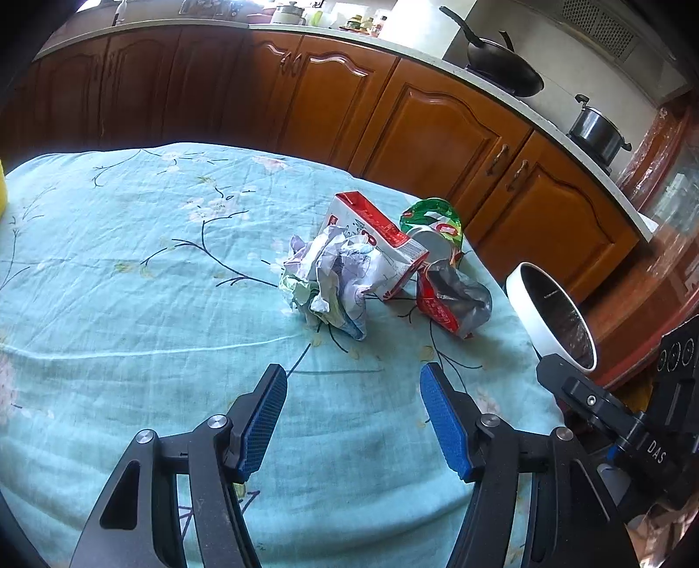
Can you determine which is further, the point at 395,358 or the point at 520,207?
the point at 520,207

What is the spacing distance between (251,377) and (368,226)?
5.52 inches

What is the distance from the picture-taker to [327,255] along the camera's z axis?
16.0 centimetres

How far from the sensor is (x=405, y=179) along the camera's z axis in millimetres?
811

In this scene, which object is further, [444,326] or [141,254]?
[444,326]

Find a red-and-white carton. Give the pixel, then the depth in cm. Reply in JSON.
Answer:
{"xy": [375, 231], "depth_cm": 21.0}

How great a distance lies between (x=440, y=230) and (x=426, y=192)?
57.8cm

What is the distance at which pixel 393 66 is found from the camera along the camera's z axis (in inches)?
24.23

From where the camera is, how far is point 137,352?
127mm

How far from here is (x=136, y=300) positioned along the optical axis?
0.15m

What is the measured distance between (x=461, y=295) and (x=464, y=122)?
68.4 cm

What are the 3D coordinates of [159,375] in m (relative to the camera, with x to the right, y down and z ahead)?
(-0.113, 0.045, 0.126)

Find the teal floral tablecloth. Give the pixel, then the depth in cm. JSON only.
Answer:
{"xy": [130, 284], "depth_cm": 15.1}

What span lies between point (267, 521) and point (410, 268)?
19.1cm

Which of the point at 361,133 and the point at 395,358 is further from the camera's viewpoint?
the point at 361,133

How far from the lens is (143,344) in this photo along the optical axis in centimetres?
13.2

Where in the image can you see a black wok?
(502, 65)

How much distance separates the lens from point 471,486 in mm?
139

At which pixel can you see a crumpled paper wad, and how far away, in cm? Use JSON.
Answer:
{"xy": [328, 279], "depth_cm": 16.5}

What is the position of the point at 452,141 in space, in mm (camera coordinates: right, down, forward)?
(285, -447, 669)

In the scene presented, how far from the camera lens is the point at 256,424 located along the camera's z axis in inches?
3.04
